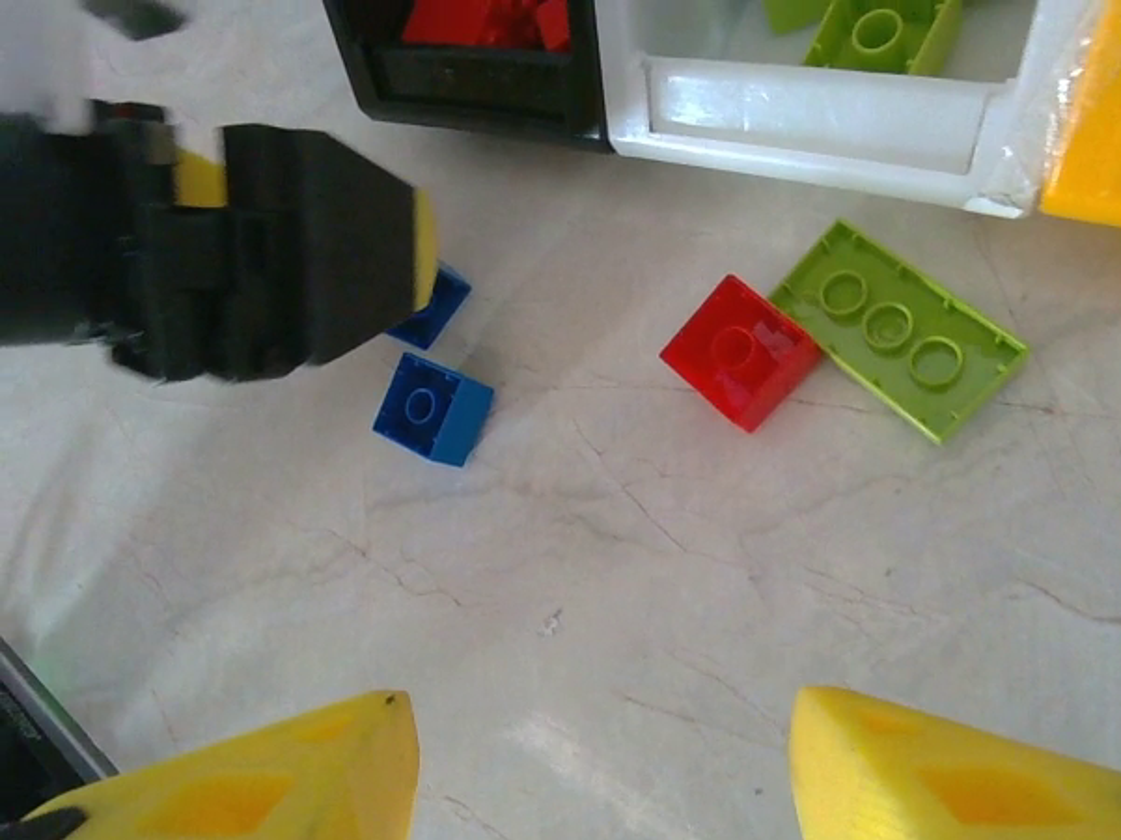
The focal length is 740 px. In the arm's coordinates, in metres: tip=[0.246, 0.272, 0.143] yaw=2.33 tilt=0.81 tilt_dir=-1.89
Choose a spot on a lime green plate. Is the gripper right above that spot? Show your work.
Lime green plate: at (899, 327)
Where the gripper would land: (803, 670)
Error right in the image ≈ 0.034 m
Error up in the image ≈ 0.091 m
Image right, in the arm's axes = (cos(yaw), sin(yaw)) = (cos(2.33), sin(2.33)) = (-0.688, 0.725)
Image up, in the arm's axes = (-sin(yaw), cos(yaw)) = (-0.725, -0.688)
Move = error right × image right + error up × image up = 0.034 × (-0.688, 0.725) + 0.091 × (-0.725, -0.688) = (-0.089, -0.038) m
Target = tip + move = (0.246, 0.272) + (-0.089, -0.038) = (0.157, 0.234) m
Length of the move = √((-0.089)² + (-0.038)²) = 0.097 m
Lined up (within 0.02 m)? 0.097 ≥ 0.02, so no
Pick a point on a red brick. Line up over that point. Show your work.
Red brick: at (741, 348)
Where the gripper would land: (803, 670)
Error right in the image ≈ -0.007 m
Error up in the image ≈ 0.089 m
Image right, in the arm's axes = (cos(yaw), sin(yaw)) = (cos(2.33), sin(2.33)) = (-0.688, 0.725)
Image up, in the arm's axes = (-sin(yaw), cos(yaw)) = (-0.725, -0.688)
Move = error right × image right + error up × image up = -0.007 × (-0.688, 0.725) + 0.089 × (-0.725, -0.688) = (-0.060, -0.066) m
Target = tip + move = (0.246, 0.272) + (-0.060, -0.066) = (0.186, 0.206) m
Length of the move = √((-0.060)² + (-0.066)²) = 0.089 m
Lined up before moving (within 0.02 m)? 0.089 ≥ 0.02, so no
